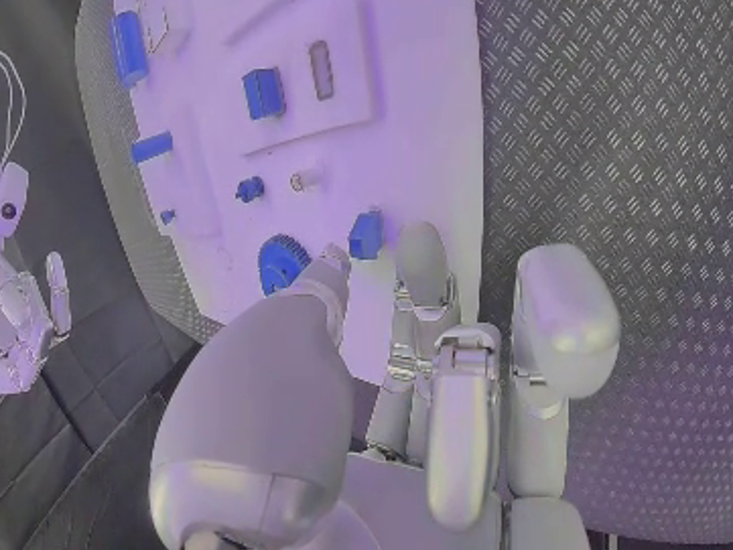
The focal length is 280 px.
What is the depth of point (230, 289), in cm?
28.3
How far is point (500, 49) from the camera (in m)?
0.090
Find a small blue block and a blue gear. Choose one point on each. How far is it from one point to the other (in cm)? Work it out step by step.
Small blue block: at (264, 94), depth ≈ 12.8 cm
Blue gear: at (281, 258), depth ≈ 19.0 cm
Gap across the image ≈ 6.5 cm
Depth gap = 19.0 − 12.8 = 6.2 cm
Total distance = √(gap across the image² + depth gap²) = √(6.5² + 6.2²) = 9.0 cm
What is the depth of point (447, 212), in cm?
13.1
